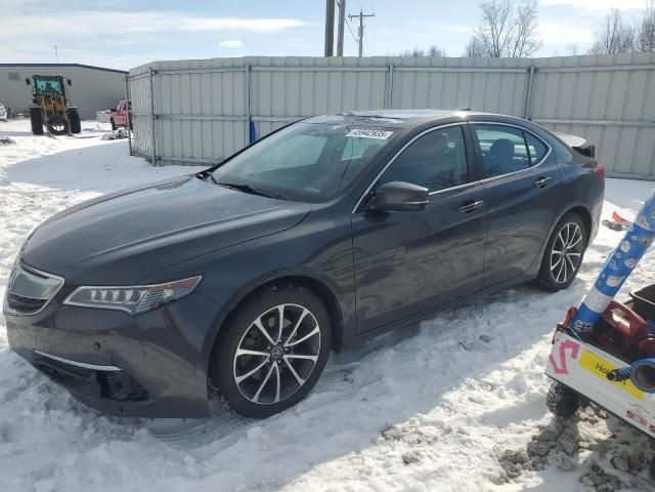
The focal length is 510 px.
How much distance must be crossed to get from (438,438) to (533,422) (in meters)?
0.56

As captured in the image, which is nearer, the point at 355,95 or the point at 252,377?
the point at 252,377

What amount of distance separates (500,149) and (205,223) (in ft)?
7.86

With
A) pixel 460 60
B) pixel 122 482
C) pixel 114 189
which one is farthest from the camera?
pixel 460 60

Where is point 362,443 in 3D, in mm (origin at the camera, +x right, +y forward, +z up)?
(179, 2570, -998)

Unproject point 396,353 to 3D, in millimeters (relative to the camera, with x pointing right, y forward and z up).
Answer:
(470, 3451, -727)

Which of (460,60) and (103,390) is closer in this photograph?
(103,390)

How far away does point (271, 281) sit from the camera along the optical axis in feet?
8.60

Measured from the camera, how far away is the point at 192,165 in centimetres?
1298

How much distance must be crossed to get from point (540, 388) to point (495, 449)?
2.21 feet

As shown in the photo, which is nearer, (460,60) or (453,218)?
(453,218)

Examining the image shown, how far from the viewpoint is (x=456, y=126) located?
11.9ft

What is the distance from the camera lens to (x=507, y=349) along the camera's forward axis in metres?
3.52

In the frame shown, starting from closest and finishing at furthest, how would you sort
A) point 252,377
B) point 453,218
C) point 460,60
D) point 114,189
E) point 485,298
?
point 252,377 → point 453,218 → point 485,298 → point 114,189 → point 460,60

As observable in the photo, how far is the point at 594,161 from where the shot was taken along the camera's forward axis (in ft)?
15.4

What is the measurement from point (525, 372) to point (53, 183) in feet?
32.7

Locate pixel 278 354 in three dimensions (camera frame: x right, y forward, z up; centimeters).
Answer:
(-26, 271, -58)

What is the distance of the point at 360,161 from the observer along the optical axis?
10.4 feet

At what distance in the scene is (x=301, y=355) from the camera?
2.82 metres

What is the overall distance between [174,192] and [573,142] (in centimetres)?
370

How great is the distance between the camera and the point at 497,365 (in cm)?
331

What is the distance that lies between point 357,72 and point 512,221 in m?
8.76

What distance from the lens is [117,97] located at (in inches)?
1845
